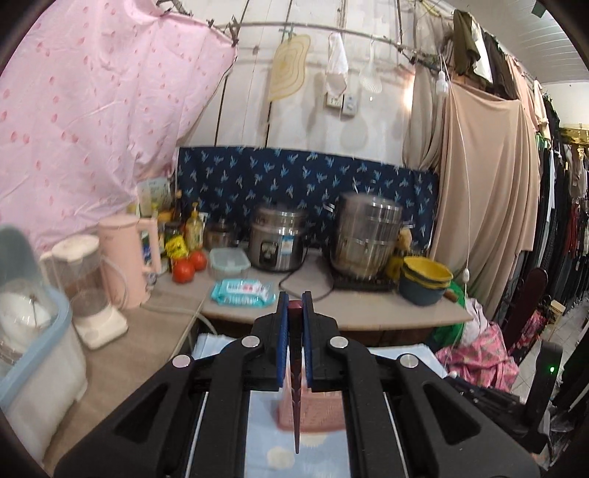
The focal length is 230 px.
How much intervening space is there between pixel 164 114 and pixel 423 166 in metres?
1.34

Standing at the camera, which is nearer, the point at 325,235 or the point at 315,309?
the point at 315,309

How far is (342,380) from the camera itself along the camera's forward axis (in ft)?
0.20

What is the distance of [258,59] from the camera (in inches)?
38.49

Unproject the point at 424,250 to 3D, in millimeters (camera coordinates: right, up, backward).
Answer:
(701, -68, -1086)

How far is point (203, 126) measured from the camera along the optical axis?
3.555ft

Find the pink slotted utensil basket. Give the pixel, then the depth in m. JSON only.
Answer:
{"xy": [320, 416], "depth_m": 0.296}

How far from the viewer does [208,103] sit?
3.427 ft

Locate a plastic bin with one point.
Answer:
(33, 353)

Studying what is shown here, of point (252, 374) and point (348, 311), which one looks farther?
point (348, 311)

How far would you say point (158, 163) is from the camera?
34.76 inches

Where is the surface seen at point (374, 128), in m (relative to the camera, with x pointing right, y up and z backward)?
(0.457, 0.630, -1.136)

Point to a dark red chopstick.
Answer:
(295, 412)

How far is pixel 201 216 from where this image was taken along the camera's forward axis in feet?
3.45

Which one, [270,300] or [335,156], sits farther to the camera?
[335,156]

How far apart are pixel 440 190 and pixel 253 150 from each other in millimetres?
1014

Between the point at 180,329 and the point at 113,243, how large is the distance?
27.6 cm

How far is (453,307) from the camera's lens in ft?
2.58

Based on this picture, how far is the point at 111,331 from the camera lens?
364 millimetres

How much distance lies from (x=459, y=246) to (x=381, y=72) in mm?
1128
